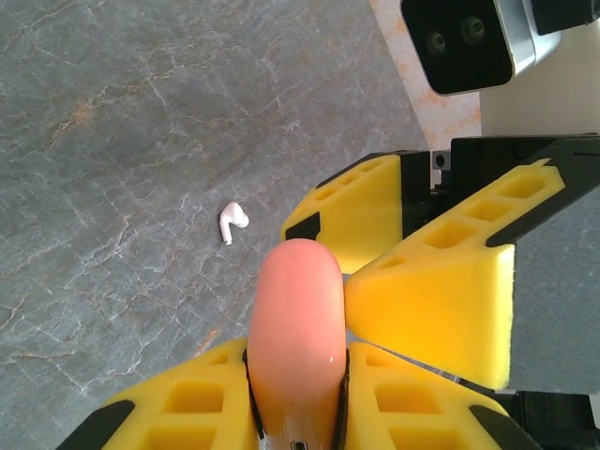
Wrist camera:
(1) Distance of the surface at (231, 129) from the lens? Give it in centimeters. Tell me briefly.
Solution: The surface at (231, 129) sits 32cm from the camera.
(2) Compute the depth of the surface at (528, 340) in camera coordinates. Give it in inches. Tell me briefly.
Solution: The surface at (528, 340) lies at roughly 3in from the camera.
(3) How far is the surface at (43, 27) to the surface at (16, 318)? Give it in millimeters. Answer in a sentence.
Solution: In the real scene, the surface at (43, 27) and the surface at (16, 318) are separated by 179mm, point to point.
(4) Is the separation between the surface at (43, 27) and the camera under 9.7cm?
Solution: nope
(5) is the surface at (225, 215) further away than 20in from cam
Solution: nope
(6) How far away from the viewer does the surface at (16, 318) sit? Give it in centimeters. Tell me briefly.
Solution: The surface at (16, 318) appears at a camera distance of 18cm.
